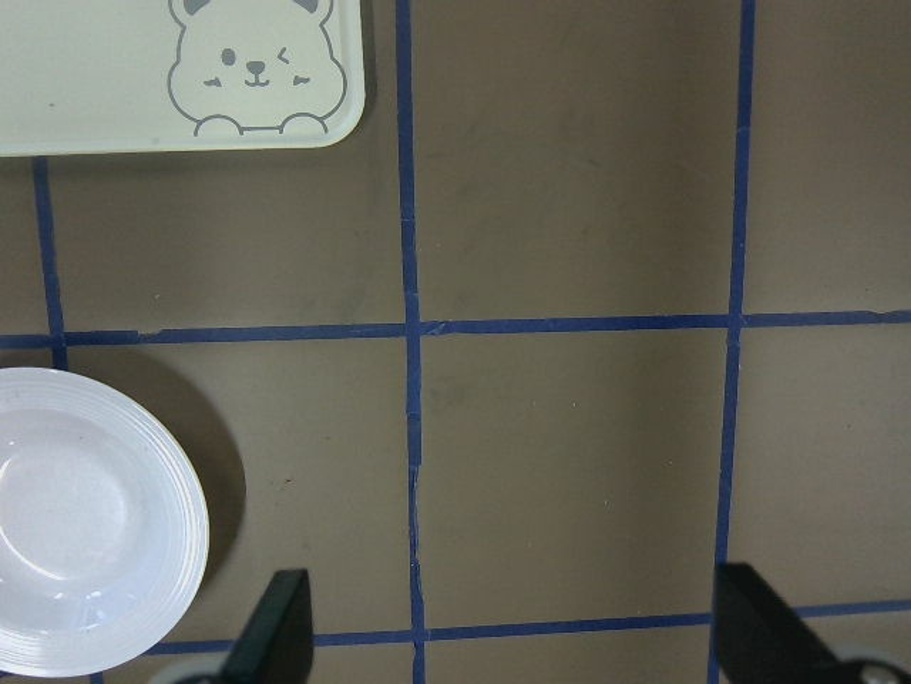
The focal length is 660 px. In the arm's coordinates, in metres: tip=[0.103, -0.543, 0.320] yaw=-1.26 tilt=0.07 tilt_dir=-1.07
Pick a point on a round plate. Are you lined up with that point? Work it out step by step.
Round plate: at (103, 505)
Spot straight below the gripper: (445, 378)
Gap right in the image: about -0.248 m
Gap up in the image: about -0.085 m
Image right, in the arm's axes = (cos(yaw), sin(yaw)) = (cos(-1.26), sin(-1.26)) = (0.306, -0.952)
Image up, in the arm's axes = (-sin(yaw), cos(yaw)) = (0.952, 0.306)
Move = gap right * image right + gap up * image up = -0.248 * (0.306, -0.952) + (-0.085) * (0.952, 0.306) = (-0.157, 0.210) m
Goal = tip + move = (0.103, -0.543) + (-0.157, 0.210) = (-0.054, -0.333) m
Length of the move = sqrt((-0.157)^2 + 0.210^2) = 0.262 m
Lined up (within 0.02 m)? 0.262 >= 0.02, so no
